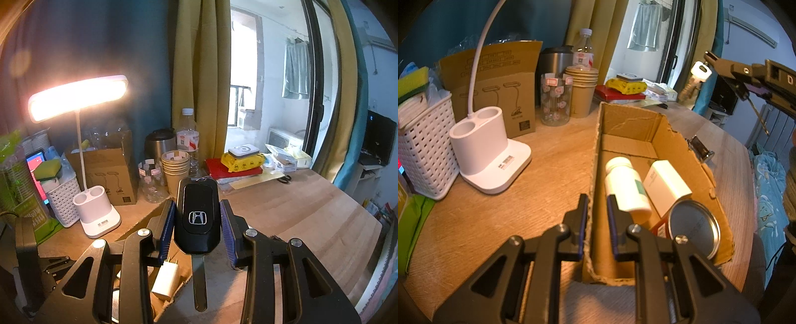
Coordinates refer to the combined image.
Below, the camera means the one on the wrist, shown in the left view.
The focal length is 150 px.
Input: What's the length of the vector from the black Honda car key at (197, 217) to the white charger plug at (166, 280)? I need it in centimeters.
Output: 14.5 centimetres
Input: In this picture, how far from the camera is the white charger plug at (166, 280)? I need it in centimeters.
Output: 16.7 centimetres
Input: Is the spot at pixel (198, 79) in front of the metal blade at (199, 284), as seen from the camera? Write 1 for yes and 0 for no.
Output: 0
